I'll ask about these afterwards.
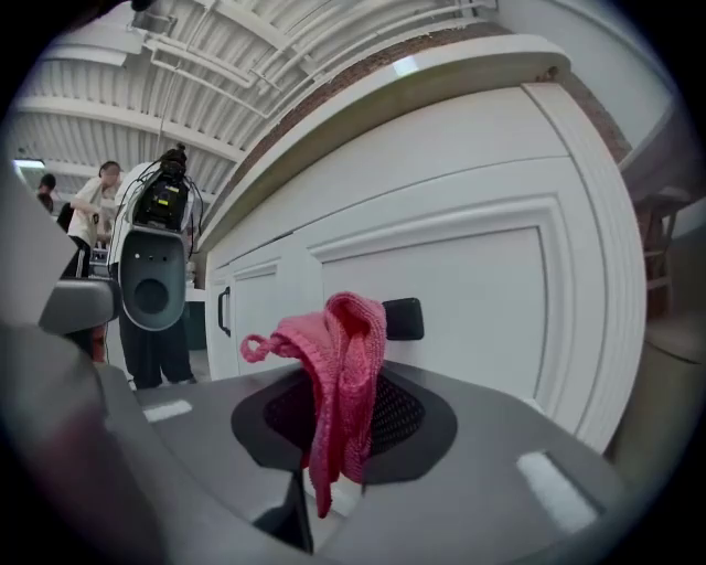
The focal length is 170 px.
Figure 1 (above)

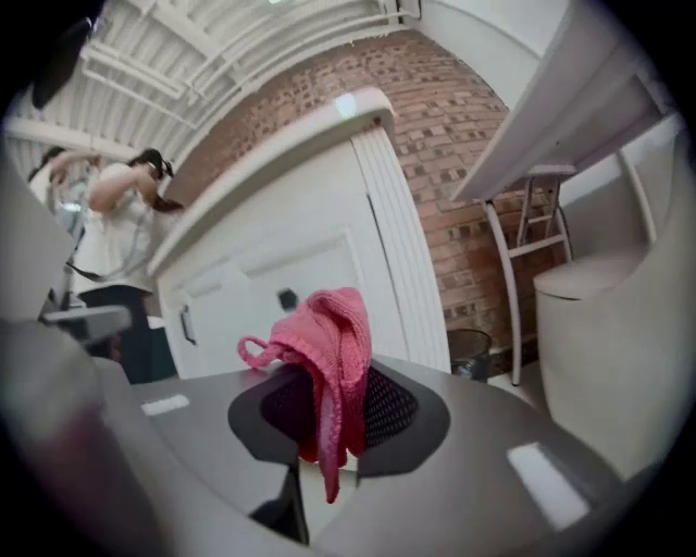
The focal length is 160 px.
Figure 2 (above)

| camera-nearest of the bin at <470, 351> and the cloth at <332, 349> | The cloth. |
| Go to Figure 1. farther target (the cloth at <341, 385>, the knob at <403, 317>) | The knob. |
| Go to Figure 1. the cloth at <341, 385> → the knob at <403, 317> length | 0.06m. |
